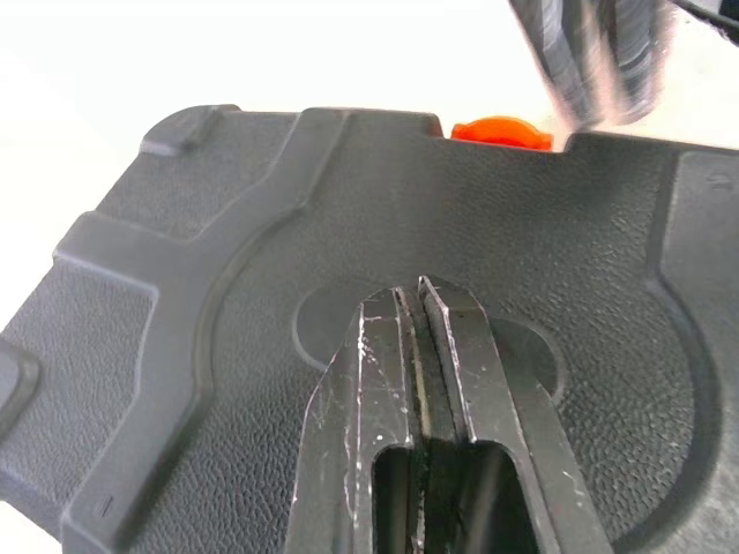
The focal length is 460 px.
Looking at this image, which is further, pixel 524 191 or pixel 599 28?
pixel 524 191

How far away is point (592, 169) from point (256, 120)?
11.1 centimetres

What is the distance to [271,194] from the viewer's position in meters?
0.14

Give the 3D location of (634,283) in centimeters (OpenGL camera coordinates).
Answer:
(6.2, -0.1, -10.6)

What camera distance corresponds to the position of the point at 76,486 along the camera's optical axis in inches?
4.29

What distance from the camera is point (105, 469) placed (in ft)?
0.36

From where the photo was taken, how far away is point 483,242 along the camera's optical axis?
0.12 meters

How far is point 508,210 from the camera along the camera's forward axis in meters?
0.12

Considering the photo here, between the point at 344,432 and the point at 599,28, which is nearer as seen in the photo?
the point at 344,432

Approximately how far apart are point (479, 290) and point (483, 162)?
0.141 feet

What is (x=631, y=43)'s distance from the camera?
0.271 ft

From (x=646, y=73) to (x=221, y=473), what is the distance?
0.398 feet

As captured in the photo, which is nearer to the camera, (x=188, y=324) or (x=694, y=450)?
(x=694, y=450)

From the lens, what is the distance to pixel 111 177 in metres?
0.19

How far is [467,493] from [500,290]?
0.191 feet

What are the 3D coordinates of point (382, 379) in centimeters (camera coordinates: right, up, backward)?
(0.2, -1.5, -6.5)

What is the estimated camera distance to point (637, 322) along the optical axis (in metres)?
0.10
